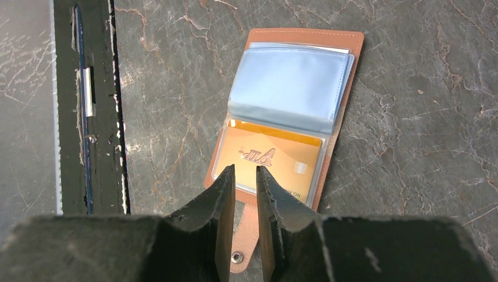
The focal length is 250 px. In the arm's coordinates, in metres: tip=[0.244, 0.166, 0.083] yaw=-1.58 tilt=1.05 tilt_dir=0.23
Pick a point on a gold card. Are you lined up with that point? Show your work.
Gold card: pixel (256, 145)
Where the gripper would land if lowered straight down: (280, 170)
Offset right in the image ≈ -0.017 m
Offset up in the image ≈ 0.022 m
Image right, in the arm's axes = (cos(yaw), sin(yaw)) = (cos(-1.58), sin(-1.58)) = (-0.009, -1.000)
Image up, in the arm's axes = (-sin(yaw), cos(yaw)) = (1.000, -0.009)
Move = offset right × image right + offset up × image up = -0.017 × (-0.009, -1.000) + 0.022 × (1.000, -0.009) = (0.022, 0.017) m
Goal = tip + move = (0.244, 0.166) + (0.022, 0.017) = (0.266, 0.183) m
Length of the move = √(0.022² + 0.017²) = 0.028 m
Lined up (within 0.02 m)? 0.028 ≥ 0.02, so no
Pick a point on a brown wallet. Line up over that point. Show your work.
Brown wallet: pixel (346, 40)
Where the gripper would land if lowered straight down: (280, 170)
Offset right in the image ≈ 0.058 m
Offset up in the image ≈ 0.103 m
Image right, in the arm's axes = (cos(yaw), sin(yaw)) = (cos(-1.58), sin(-1.58)) = (-0.009, -1.000)
Image up, in the arm's axes = (-sin(yaw), cos(yaw)) = (1.000, -0.009)
Move = offset right × image right + offset up × image up = 0.058 × (-0.009, -1.000) + 0.103 × (1.000, -0.009) = (0.102, -0.059) m
Goal = tip + move = (0.244, 0.166) + (0.102, -0.059) = (0.346, 0.107) m
Length of the move = √(0.102² + (-0.059)²) = 0.118 m
Already lined up (within 0.02 m)? 0.118 ≥ 0.02, so no
